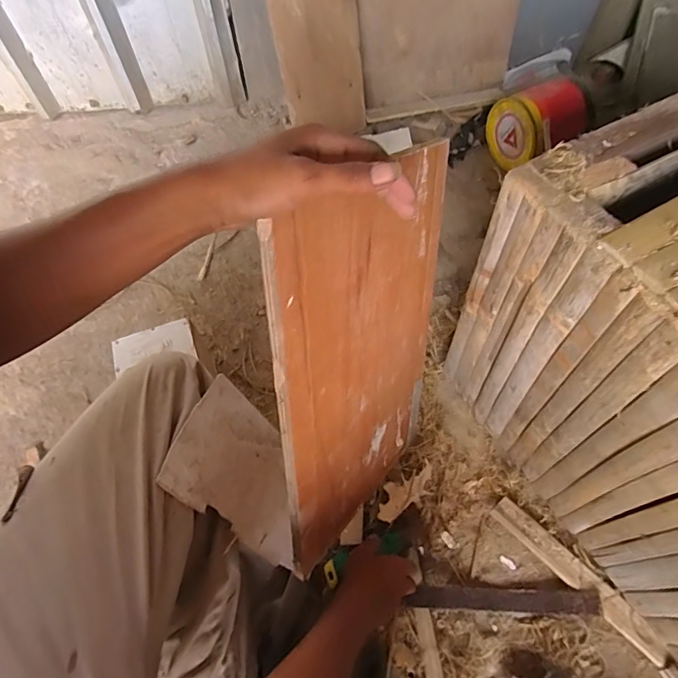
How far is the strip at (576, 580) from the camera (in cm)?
60.6
